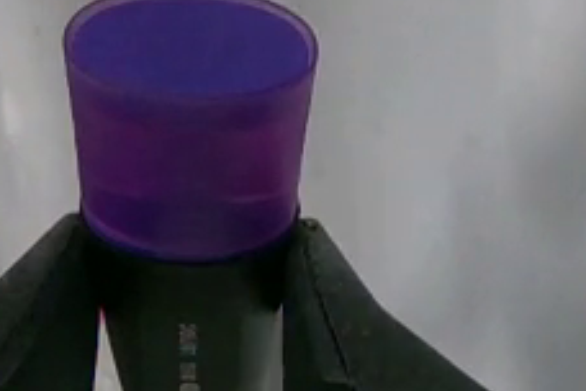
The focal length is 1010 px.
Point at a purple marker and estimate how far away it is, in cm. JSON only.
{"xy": [188, 78], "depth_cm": 10.0}
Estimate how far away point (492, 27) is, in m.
0.20
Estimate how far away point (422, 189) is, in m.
0.22
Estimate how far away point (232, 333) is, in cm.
12.6
